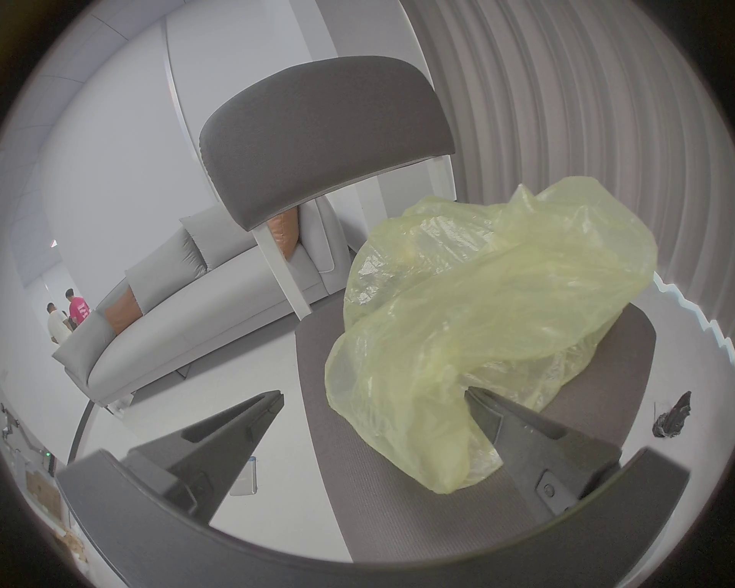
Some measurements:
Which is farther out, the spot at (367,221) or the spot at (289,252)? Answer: the spot at (367,221)
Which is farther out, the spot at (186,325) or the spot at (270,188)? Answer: the spot at (186,325)
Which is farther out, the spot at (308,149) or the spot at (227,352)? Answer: the spot at (227,352)
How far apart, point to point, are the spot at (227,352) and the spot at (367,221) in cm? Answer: 111.6 centimetres
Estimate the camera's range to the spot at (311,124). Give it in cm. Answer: 20.6 centimetres
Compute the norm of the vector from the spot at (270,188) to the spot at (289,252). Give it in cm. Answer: 57.0 centimetres
